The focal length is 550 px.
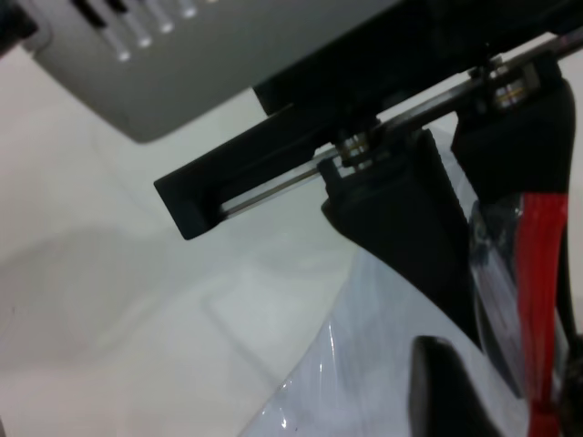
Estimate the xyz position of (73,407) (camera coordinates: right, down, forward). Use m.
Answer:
(-0.136, 0.118, 0.357)

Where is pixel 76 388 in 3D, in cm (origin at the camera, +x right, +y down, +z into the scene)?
(-13.7, 10.8, 36.4)

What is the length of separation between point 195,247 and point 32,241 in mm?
149

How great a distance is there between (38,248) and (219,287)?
0.552 feet

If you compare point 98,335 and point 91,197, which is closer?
point 98,335

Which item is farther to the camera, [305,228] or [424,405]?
[305,228]

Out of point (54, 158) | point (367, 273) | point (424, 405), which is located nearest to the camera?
point (424, 405)

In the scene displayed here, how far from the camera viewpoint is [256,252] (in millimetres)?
369

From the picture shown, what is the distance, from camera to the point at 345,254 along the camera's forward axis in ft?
1.138

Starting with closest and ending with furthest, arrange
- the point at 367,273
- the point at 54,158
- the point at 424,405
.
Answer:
1. the point at 424,405
2. the point at 367,273
3. the point at 54,158

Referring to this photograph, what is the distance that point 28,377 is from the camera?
0.381 m

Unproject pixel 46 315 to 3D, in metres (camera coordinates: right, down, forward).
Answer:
(-0.173, 0.067, 0.402)

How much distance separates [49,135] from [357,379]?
1.182ft

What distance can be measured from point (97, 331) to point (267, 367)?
129mm

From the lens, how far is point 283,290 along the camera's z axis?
1.143 ft

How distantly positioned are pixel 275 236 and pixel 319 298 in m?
0.056

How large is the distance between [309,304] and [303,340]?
0.023 m

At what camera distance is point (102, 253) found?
41.4 cm

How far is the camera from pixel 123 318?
37.9 cm

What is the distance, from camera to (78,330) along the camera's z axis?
0.386 m

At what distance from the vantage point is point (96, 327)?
383mm

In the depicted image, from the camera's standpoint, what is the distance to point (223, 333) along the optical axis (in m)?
0.348

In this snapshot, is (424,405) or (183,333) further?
(183,333)
